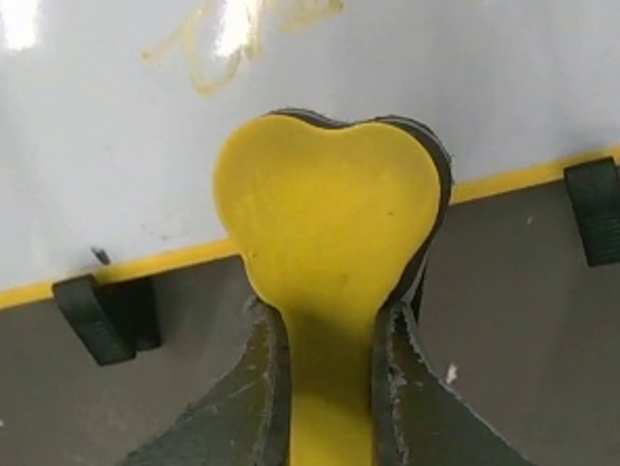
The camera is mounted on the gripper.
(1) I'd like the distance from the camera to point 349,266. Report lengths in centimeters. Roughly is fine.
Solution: Approx. 13 cm.
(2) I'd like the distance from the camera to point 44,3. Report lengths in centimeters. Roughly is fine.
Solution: Approx. 21 cm.
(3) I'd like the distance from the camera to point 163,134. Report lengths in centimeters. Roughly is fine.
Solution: Approx. 22 cm.
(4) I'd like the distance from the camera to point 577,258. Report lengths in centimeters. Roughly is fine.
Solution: Approx. 24 cm.
